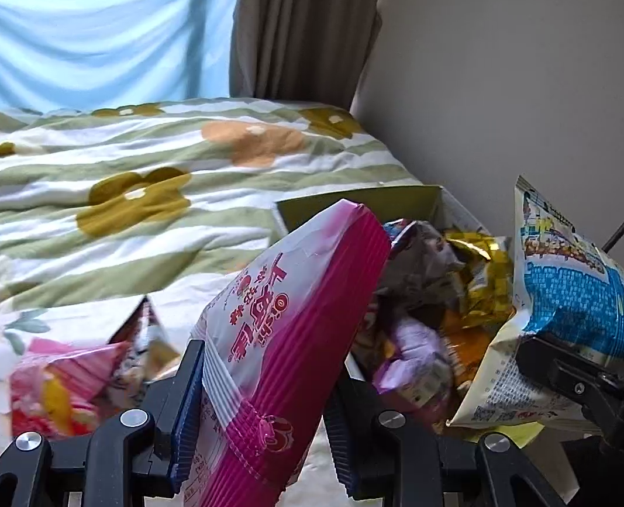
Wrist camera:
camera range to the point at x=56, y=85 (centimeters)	94
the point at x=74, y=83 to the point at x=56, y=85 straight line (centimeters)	7
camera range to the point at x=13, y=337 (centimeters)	29
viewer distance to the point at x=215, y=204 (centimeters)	79
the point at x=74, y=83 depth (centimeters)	98
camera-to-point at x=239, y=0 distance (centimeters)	100
